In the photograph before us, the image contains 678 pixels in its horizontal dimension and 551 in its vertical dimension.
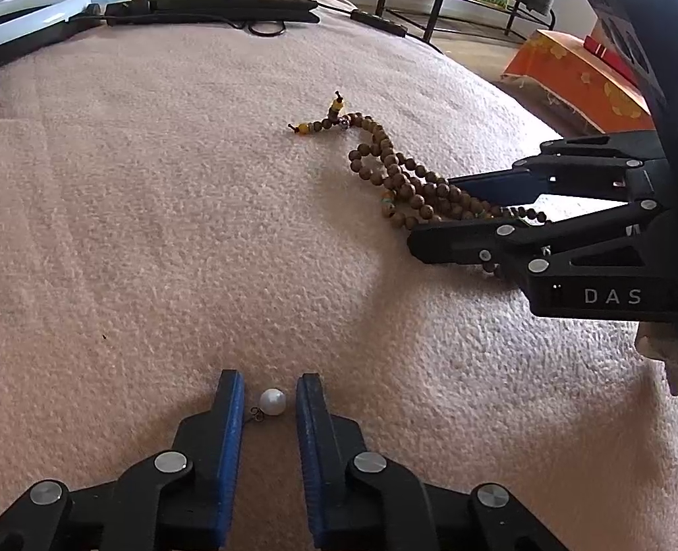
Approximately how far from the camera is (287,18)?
34.8 cm

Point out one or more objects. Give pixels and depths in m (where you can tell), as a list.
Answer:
- small white pearl earring (272, 401): 0.115 m
- necklace (397, 176)

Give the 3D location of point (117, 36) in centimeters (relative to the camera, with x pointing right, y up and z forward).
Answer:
(-18.3, 21.4, 27.2)

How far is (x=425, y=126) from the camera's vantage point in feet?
0.847

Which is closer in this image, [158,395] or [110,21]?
[158,395]

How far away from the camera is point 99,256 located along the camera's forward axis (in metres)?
0.133

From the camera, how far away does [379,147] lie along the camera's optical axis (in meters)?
0.208

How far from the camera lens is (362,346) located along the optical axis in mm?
140

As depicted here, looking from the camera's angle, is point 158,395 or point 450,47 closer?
point 158,395

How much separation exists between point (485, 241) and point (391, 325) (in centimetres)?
5.1

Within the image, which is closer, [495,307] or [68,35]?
[495,307]

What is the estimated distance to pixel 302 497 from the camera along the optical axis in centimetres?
10.3

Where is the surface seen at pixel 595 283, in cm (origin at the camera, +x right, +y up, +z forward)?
(8.1, -0.2, 10.9)

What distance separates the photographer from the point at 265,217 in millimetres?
167

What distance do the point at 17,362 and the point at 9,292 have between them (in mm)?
31

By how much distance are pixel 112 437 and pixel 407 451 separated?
0.297 feet

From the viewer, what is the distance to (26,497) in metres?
0.052
